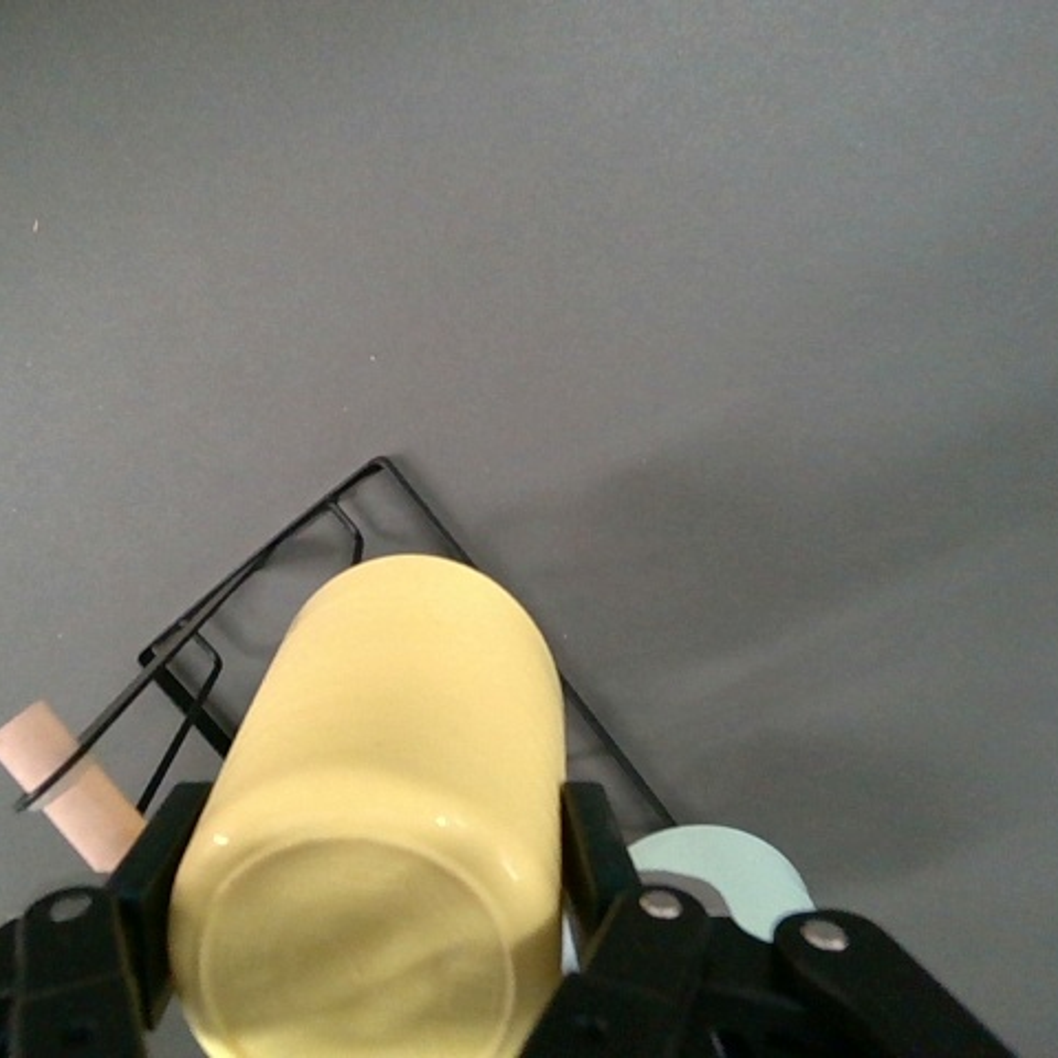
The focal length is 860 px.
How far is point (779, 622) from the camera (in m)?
0.339
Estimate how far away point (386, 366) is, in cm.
32.4
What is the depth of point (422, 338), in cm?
32.1
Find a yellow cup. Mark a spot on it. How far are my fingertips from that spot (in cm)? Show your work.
Where the fingertips would meet: at (370, 842), depth ≈ 16.4 cm
Yellow cup: at (364, 902), depth ≈ 11.6 cm
Forward = object depth − fingertip depth = 11.6 − 16.4 = -4.8 cm
Right of the fingertips ≈ 0.2 cm
Down from the fingertips ≈ -0.9 cm
Total distance = √(forward² + right² + down²) = √((-4.8)² + 0.2² + (-0.9)²) = 4.9 cm
